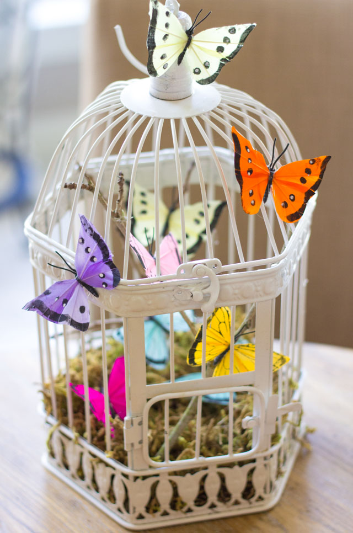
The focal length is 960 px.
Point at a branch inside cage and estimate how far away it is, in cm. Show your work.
Position in the image: (122, 223)
Opposite edges: (79, 165), (194, 334)
Size in the image = sqrt((194 - 79)^2 + (334 - 165)^2) = 204 px
Real size ≈ 15.2 cm
Distance from the camera = focal length * real size / size in the image = 960 * 15.2 / 204 = 71.5 cm
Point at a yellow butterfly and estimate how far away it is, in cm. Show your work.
Position in the image: (223, 347)
Opposite edges: (197, 335), (278, 368)
Size in the image = sqrt((278 - 197)^2 + (368 - 335)^2) = 87 px
Real size ≈ 6.4 cm
Distance from the camera = focal length * real size / size in the image = 960 * 6.4 / 87 = 70.6 cm
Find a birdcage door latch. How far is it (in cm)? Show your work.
Position in the image: (200, 288)
Opposite edges: (198, 260), (202, 312)
Size in the image = sqrt((202 - 198)^2 + (312 - 260)^2) = 52 px
Real size ≈ 3.5 cm
Distance from the camera = focal length * real size / size in the image = 960 * 3.5 / 52 = 64.6 cm
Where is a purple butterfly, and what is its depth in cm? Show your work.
Position in the image: (86, 277)
Opposite edges: (55, 323), (103, 240)
Size in the image = sqrt((103 - 55)^2 + (323 - 240)^2) = 96 px
Real size ≈ 6.6 cm
Distance from the camera = focal length * real size / size in the image = 960 * 6.6 / 96 = 66.0 cm
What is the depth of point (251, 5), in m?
0.960
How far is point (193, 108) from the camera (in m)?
0.676
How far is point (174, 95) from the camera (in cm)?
67.8
